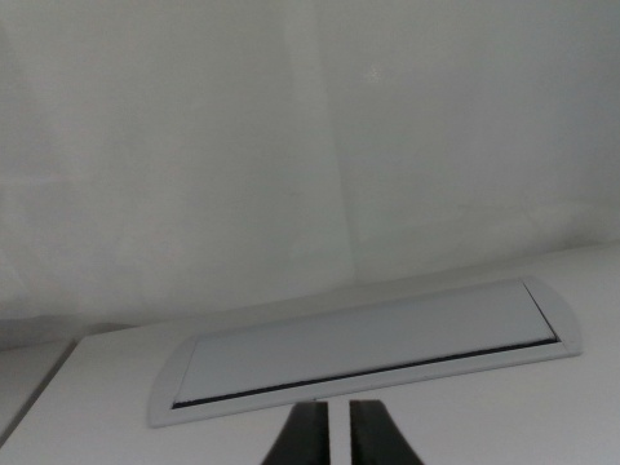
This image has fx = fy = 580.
How far from pixel 273,21 is pixel 505,200 (inches)? Round it. Reply in plain English.

The estimated distance from pixel 273,21 to pixel 505,200 is 10 in.

Can you estimate how far the panel at 363,339 is from pixel 147,133 (inches)? Round it. Reply in plain English.

The real-world distance between pixel 147,133 and the panel at 363,339 is approximately 10 in.

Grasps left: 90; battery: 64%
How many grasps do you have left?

There are 90 grasps left.

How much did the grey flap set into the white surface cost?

Can't tell from a photo.

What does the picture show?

A white surface with a long grey framed flap set into it, in front of a pale grey backdrop, with two dark gripper tips at the bottom edge.

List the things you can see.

White surface, grey framed flap, pale backdrop, dark gripper fingers.

What's the camera depth reading for pixel 505,200 (inches)? Round it. Reply in plain English.

Pixel 505,200 is at a depth of 21 in.

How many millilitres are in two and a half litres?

Two and a half litres is 2,500 millilitres.

